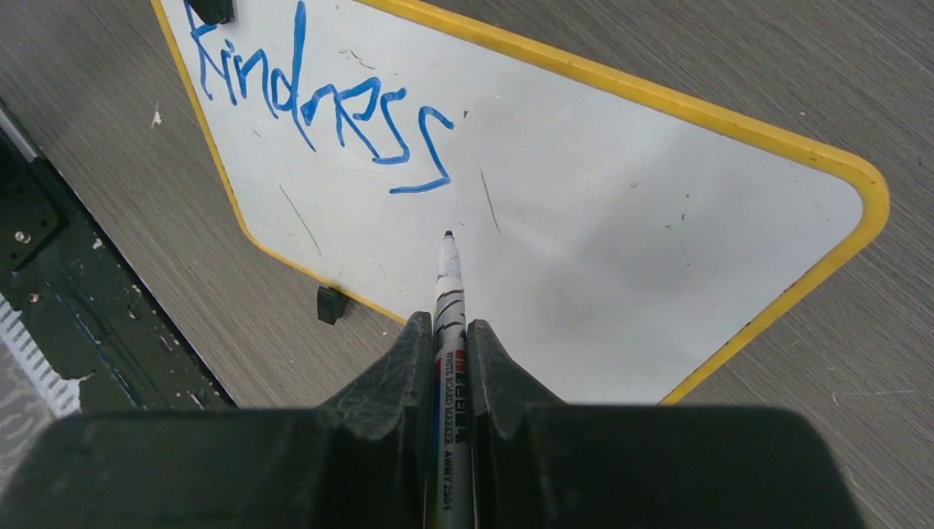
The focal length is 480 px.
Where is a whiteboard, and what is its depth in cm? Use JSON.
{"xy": [643, 230], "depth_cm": 18.1}
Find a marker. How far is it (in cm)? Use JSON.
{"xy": [448, 501], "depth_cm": 8.9}
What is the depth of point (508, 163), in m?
0.190
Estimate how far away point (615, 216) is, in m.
0.183
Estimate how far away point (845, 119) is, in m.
0.301
